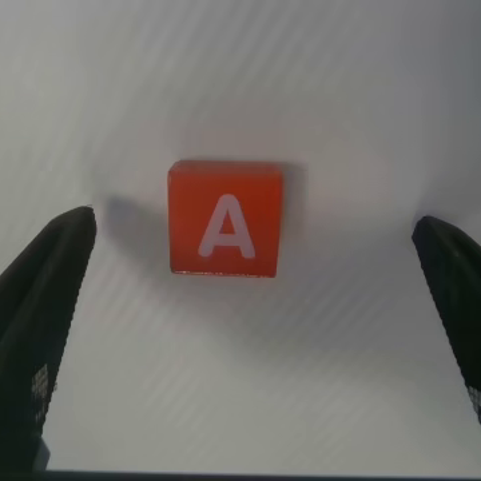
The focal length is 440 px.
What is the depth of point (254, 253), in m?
0.119
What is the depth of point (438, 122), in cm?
11.8
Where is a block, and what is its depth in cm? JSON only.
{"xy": [225, 194], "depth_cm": 11.3}
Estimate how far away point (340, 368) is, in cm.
15.0
